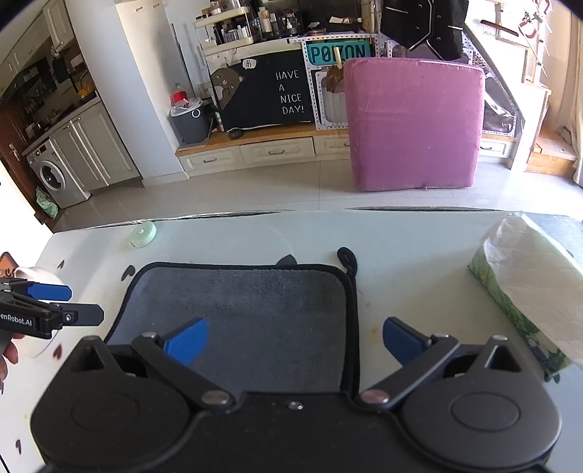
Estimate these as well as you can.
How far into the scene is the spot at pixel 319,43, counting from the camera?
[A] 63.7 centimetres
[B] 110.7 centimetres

[B]

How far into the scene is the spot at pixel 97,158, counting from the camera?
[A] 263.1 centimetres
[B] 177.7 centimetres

[B]

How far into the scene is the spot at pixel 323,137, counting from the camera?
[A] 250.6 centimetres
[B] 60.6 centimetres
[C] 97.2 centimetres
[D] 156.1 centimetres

[D]

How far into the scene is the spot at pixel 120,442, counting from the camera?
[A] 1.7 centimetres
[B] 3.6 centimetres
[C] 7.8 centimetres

[B]

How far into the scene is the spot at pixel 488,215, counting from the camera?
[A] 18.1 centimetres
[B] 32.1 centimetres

[B]

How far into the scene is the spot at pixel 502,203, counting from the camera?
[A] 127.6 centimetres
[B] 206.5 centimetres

[A]

